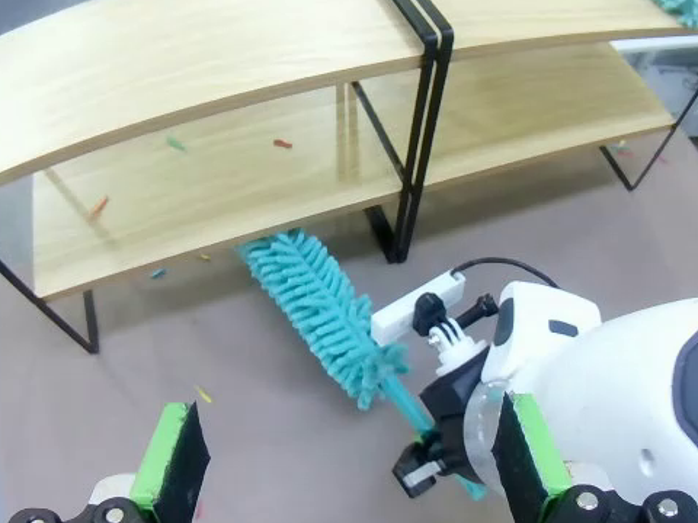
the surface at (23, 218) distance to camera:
154.7 cm.
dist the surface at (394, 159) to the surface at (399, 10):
18.3 cm.
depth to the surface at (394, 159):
55.9 cm.
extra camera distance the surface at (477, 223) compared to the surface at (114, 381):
11.1 cm.
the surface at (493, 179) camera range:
74.8 cm.
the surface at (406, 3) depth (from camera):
39.1 cm.
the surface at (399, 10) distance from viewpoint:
40.6 cm.
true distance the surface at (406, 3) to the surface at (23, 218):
162.7 cm.
